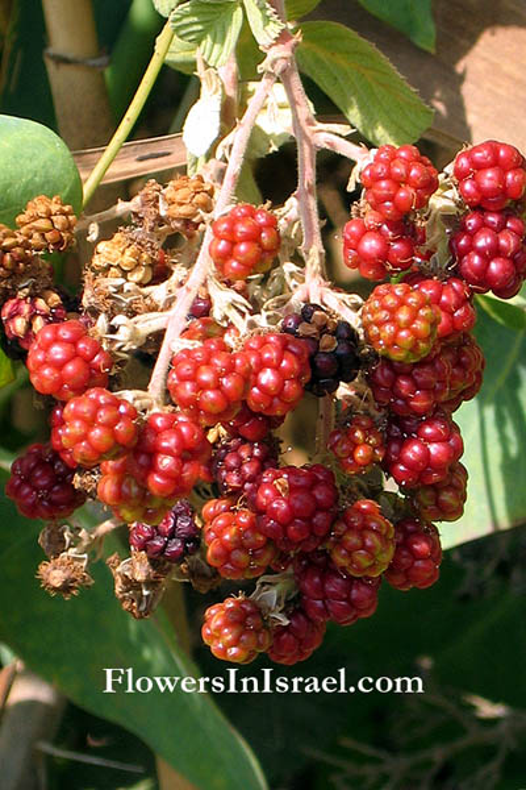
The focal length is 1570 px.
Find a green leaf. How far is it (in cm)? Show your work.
Position in the image: (362, 83)
Endpoints: (301, 25), (418, 137)
Apparent size = √((418 - 301)² + (137 - 25)²) = 162 px
Real size ≈ 3.0 cm
Depth = focal length · real size / apparent size = 1570 · 3.0 / 162 = 29.1 cm
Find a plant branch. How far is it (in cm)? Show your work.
Position in the image: (204, 257)
Endpoints: (151, 396), (278, 62)
Apparent size = √((278 - 151)² + (396 - 62)²) = 357 px
Real size ≈ 5.4 cm
Depth = focal length · real size / apparent size = 1570 · 5.4 / 357 = 23.7 cm
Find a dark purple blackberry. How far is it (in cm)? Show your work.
Position in the image: (325, 348)
Endpoints: (304, 304), (341, 381)
Apparent size = √((341 - 304)² + (381 - 304)²) = 85 px
Real size ≈ 1.3 cm
Depth = focal length · real size / apparent size = 1570 · 1.3 / 85 = 24.0 cm
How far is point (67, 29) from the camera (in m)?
0.319
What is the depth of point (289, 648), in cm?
24.5
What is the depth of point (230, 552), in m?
0.234
